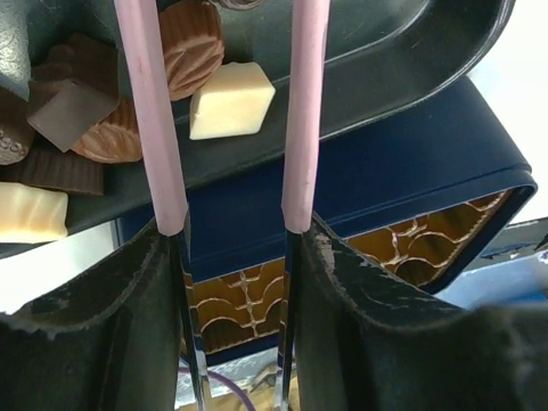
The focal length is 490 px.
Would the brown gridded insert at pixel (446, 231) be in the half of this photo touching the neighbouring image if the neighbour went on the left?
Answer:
no
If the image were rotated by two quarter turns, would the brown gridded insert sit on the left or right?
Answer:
left
